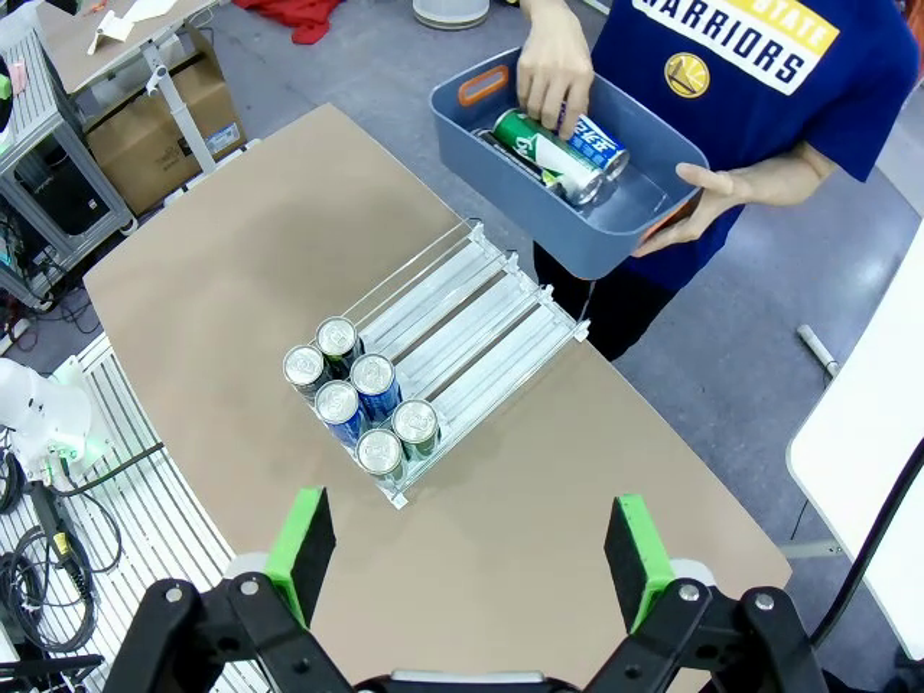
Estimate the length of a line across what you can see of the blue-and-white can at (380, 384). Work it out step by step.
Physical size ~ 4.7 cm
Edges: (359, 394), (396, 378)
Apparent size = sqrt((396 - 359)**2 + (394 - 378)**2) = 40 px
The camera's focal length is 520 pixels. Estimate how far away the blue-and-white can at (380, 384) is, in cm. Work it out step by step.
Distance = focal length * physical size / apparent size = 520 * 4.7 / 40 = 61.1 cm
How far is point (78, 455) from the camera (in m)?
0.785
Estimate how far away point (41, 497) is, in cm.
71.3
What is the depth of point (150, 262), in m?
0.796
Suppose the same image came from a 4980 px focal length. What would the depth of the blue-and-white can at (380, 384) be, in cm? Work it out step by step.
Distance = focal length * physical size / apparent size = 4980 * 4.7 / 40 = 585.1 cm
